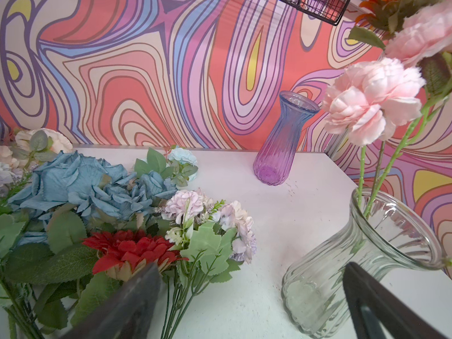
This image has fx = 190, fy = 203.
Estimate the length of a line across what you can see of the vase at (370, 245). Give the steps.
True size ≈ 22.1 cm
Opposite edges: (283, 299), (418, 216)
Apparent size = sqrt((418 - 283)^2 + (299 - 216)^2) = 158 px
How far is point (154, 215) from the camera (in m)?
0.272
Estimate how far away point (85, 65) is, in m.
0.388
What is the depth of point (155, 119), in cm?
50.2
